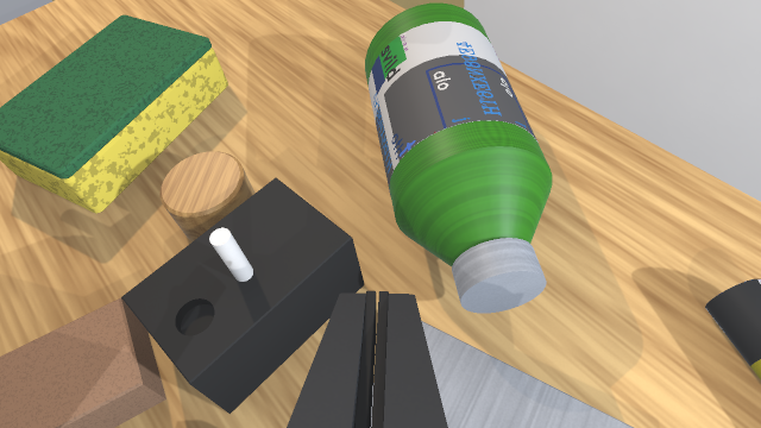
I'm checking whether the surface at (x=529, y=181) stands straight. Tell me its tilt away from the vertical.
approximately 37°
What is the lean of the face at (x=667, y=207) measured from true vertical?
approximately 90°
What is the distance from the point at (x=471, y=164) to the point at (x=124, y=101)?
approximately 7.2 inches
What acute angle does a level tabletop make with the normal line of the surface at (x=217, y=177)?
approximately 90°
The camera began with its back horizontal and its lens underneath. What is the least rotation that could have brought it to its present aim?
approximately 36°
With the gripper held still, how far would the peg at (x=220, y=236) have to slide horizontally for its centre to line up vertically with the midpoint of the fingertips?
approximately 2.5 inches
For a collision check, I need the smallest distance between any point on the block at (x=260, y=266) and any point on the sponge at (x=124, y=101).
approximately 3.3 inches
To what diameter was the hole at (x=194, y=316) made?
approximately 0.5 inches
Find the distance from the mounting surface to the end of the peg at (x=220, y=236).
approximately 1.0 inches
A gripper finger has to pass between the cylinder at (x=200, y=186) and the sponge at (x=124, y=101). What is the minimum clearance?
approximately 1.5 inches
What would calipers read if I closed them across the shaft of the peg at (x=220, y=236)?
approximately 0.3 inches
